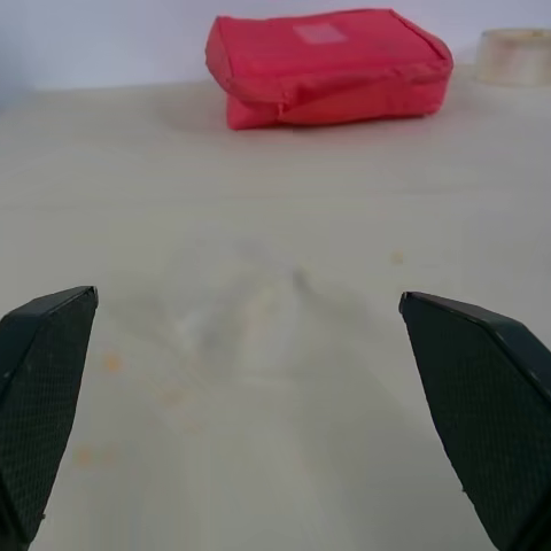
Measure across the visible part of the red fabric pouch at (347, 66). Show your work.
Actual size ≈ 24.5 cm
Opposite edges: (212, 74), (451, 60)
Size in pixels = √((451 - 212)² + (74 - 60)²) = 239 px
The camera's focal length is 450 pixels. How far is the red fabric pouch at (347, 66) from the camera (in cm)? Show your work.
Depth = focal length · actual size / size in pixels = 450 · 24.5 / 239 = 46.1 cm
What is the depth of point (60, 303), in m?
0.084
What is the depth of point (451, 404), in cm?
8.2
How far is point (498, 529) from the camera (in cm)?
6.9
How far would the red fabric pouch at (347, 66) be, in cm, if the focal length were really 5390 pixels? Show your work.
Depth = focal length · actual size / size in pixels = 5390 · 24.5 / 239 = 552.5 cm
